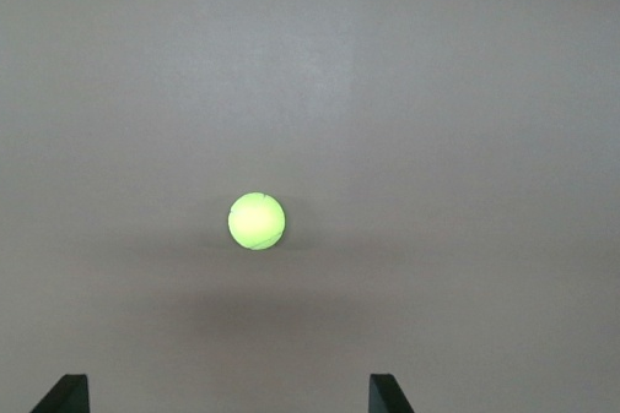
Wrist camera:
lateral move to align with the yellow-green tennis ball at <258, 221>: Right 0.007m
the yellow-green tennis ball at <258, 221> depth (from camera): 0.533m
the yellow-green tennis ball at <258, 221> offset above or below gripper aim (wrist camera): Up 0.009m
